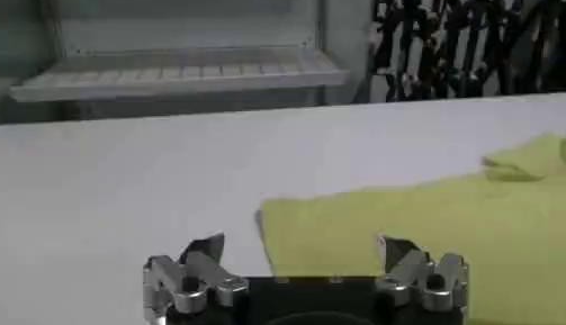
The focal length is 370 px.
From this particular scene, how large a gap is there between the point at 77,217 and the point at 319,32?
1.164 m

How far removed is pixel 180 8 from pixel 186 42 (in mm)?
113

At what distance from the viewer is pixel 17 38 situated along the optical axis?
101.4 centimetres

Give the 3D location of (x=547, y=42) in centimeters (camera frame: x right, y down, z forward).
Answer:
(90.0, -41.0, 125.2)

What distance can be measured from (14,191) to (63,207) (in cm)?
7.6

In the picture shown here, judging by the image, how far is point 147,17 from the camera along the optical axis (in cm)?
124.4

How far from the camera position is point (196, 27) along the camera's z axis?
4.215ft

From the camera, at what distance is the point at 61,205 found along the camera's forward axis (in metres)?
0.368

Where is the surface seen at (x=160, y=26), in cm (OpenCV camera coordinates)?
(-42.5, -47.1, 126.3)

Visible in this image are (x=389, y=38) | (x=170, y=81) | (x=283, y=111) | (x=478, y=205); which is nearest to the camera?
(x=478, y=205)

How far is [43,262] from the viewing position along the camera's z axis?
11.67 inches

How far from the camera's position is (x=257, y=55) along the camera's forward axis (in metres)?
1.253

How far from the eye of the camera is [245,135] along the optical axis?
0.520 meters

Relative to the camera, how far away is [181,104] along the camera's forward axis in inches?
52.92

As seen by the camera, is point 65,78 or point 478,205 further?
point 65,78

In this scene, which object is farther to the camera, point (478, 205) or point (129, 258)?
point (478, 205)

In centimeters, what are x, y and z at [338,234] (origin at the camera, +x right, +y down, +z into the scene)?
(4.8, 6.3, 32.6)

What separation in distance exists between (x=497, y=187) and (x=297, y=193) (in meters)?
0.215

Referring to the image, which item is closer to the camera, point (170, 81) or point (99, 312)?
point (99, 312)

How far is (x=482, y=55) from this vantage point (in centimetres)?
141.3

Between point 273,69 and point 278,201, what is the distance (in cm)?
81.0

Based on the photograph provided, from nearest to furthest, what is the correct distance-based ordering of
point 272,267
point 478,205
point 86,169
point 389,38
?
point 272,267
point 478,205
point 86,169
point 389,38

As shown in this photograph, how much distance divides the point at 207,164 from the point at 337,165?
0.154 meters
